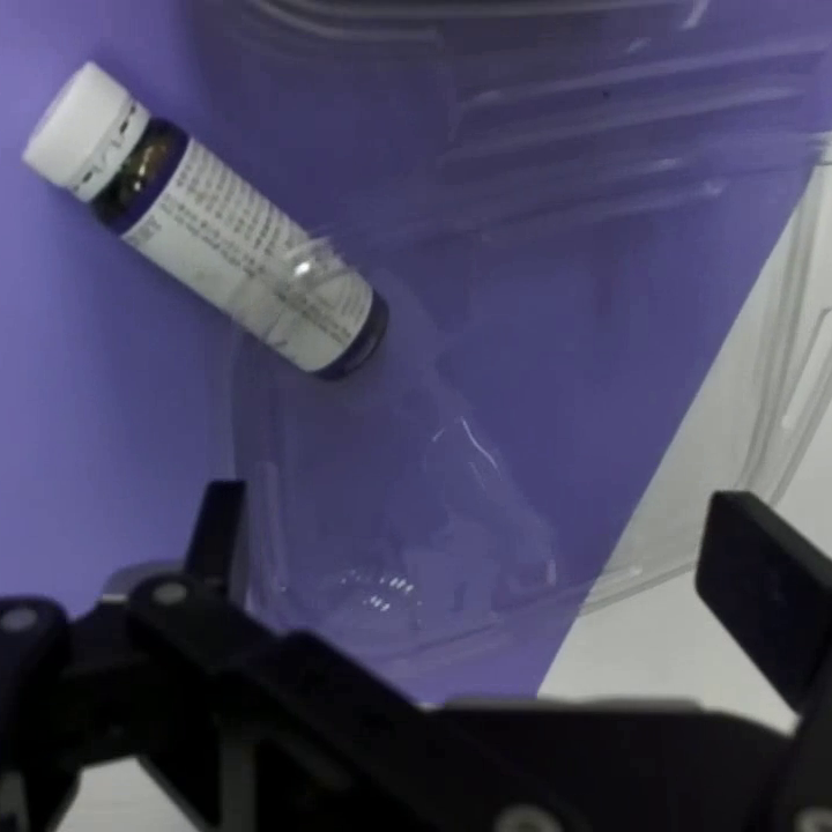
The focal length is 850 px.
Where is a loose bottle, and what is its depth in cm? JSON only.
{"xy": [223, 232], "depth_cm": 16.5}
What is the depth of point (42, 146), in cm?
15.5
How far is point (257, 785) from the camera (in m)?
0.100
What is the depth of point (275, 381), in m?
0.208
